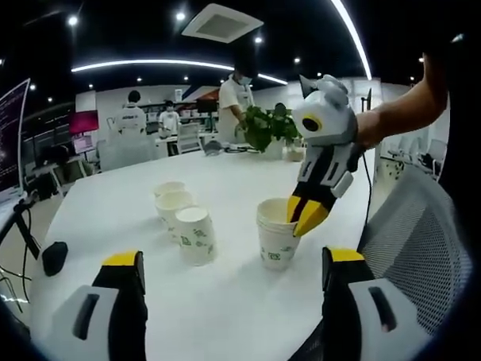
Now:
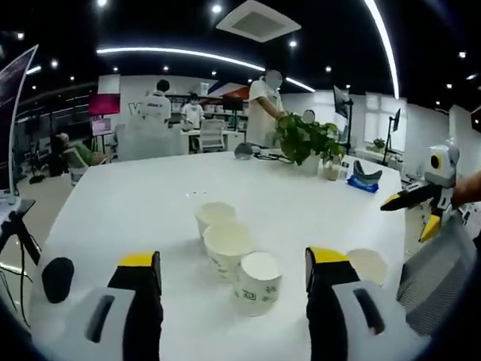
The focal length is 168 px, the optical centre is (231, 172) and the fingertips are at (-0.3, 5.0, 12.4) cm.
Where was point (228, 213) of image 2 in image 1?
[185, 196]
